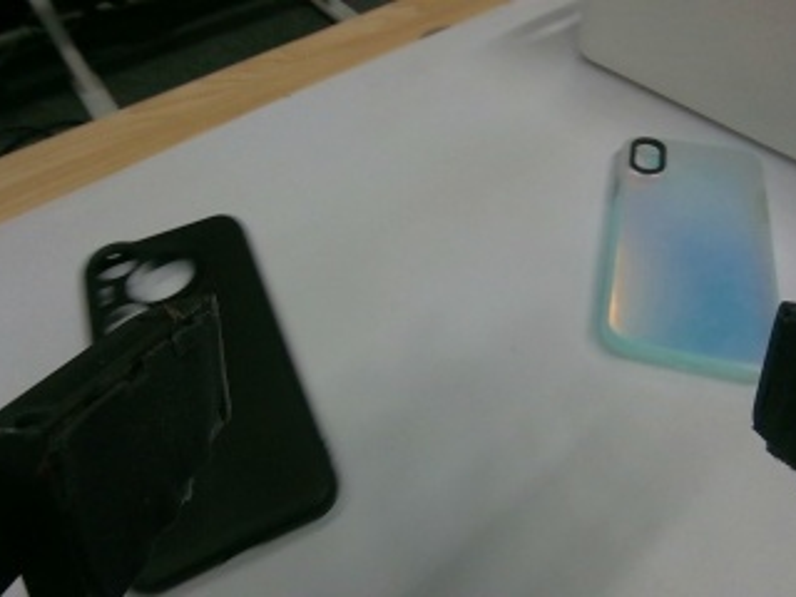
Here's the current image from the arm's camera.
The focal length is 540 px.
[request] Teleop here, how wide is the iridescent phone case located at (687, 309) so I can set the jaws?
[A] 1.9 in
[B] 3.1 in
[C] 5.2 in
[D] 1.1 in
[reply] [B] 3.1 in
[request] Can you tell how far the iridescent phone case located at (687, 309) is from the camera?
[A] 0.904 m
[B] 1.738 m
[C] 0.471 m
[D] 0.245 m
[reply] [D] 0.245 m
